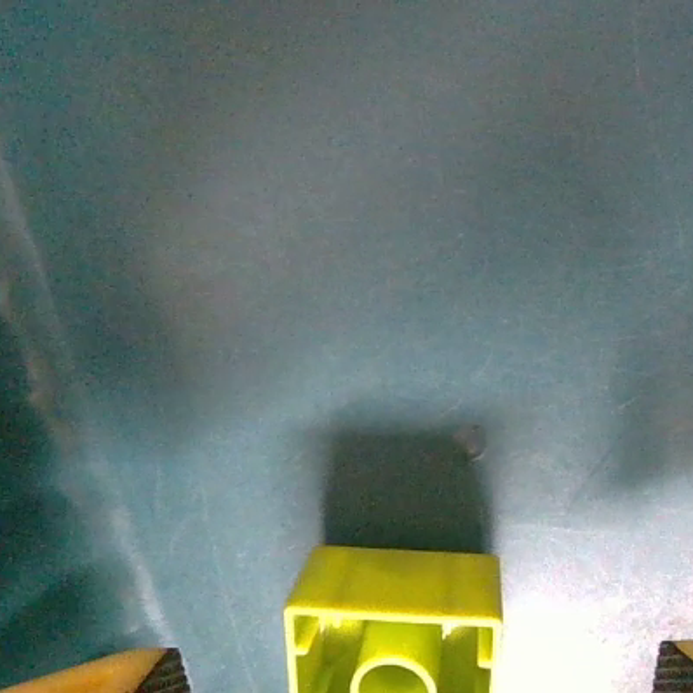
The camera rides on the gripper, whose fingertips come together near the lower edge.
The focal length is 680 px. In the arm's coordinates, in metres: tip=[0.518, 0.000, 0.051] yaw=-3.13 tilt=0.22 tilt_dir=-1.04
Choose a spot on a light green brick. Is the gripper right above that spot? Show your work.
Light green brick: at (392, 688)
Spot straight below the gripper: (428, 639)
Offset right in the picture ≈ -0.007 m
Offset up in the picture ≈ -0.012 m
Picture right, in the arm's axes = (cos(yaw), sin(yaw)) = (cos(-3.13), sin(-3.13)) = (-1.000, -0.012)
Picture up, in the arm's axes = (-sin(yaw), cos(yaw)) = (0.012, -1.000)
Move = offset right × picture right + offset up × picture up = -0.007 × (-1.000, -0.012) + (-0.012) × (0.012, -1.000) = (0.007, 0.012) m
New position = tip + move = (0.518, 0.000) + (0.007, 0.012) = (0.525, 0.012) m
Distance to move = √(0.007² + 0.012²) = 0.014 m
Lined up (within 0.02 m)? 0.014 < 0.02, so yes
